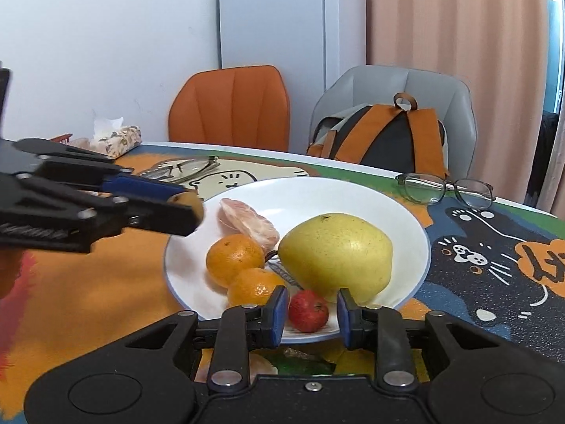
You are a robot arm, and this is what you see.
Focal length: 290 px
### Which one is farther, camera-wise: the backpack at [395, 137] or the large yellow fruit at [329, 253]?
the backpack

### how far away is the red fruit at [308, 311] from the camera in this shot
17.1 centimetres

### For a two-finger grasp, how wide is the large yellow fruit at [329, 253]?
7.4 centimetres

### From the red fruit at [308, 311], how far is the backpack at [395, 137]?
57.8 centimetres

